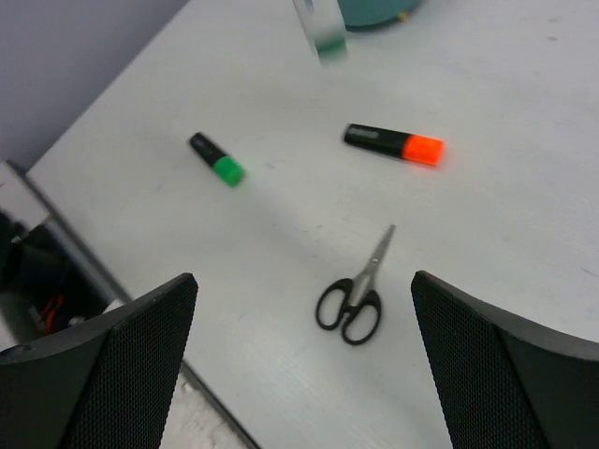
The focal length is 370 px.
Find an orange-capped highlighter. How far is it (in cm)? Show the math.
Pixel: (402, 145)
Endpoints: (345, 132), (442, 154)
Apparent span = sqrt((442 - 345)^2 + (154 - 132)^2) = 99 px
Real span: about 10.4 cm
Depth = focal length * real span / apparent span = 370 * 10.4 / 99 = 38.9 cm
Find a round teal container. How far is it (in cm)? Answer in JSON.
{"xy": [371, 14], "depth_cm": 43.7}
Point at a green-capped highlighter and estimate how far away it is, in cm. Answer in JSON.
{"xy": [219, 161], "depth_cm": 43.6}
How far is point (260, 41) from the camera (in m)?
0.533
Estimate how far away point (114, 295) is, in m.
0.421
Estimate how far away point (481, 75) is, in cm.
38.9
